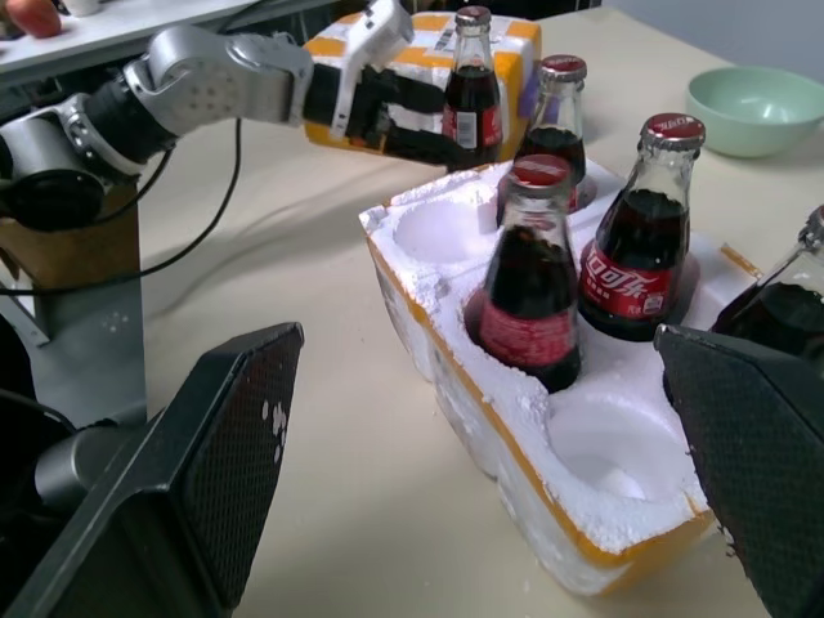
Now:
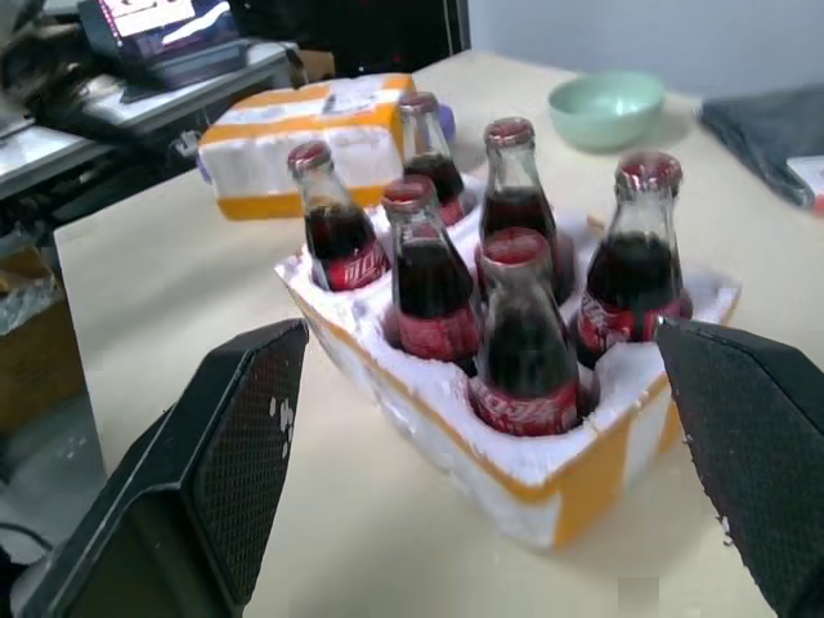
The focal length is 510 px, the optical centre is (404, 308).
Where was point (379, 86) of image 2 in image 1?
[502, 31]
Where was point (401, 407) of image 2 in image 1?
[462, 404]
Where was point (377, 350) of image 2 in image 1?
[455, 341]
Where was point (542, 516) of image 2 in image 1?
[599, 576]
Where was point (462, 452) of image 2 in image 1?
[527, 481]
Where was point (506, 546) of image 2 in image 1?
[540, 577]
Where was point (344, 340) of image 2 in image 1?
[418, 318]
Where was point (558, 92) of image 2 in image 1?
[702, 78]
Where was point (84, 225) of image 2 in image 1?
hidden
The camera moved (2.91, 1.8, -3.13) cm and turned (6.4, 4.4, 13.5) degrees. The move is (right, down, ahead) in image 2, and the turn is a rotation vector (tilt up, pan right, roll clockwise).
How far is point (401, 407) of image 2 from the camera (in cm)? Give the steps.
Same point in image 1: (462, 404)
Lens distortion: small
Corrected for the turn = (462, 404) rotated by (-6.4, -4.4, -13.5) degrees = (452, 451)
Shift in x = 452 - 401 = 51 px
Pixels from centre = 452 - 404 = 48 px
Depth = (focal length × move right - pixels from centre × move ahead) / shift = (510 × 2.91 - 48 × (-3.13)) / 51 = (1484.1 - (-150.24)) / 51 = 1634.34 / 51 = 32.0 cm
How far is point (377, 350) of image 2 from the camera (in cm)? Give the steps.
Same point in image 1: (455, 341)
Lens distortion: small
Corrected for the turn = (455, 341) rotated by (-6.4, -4.4, -13.5) degrees = (429, 390)
Shift in x = 429 - 377 = 52 px
Pixels from centre = 429 - 404 = 25 px
Depth = (focal length × move right - pixels from centre × move ahead) / shift = (510 × 2.91 - 25 × (-3.13)) / 52 = (1484.1 - (-78.25)) / 52 = 1562.35 / 52 = 30.0 cm
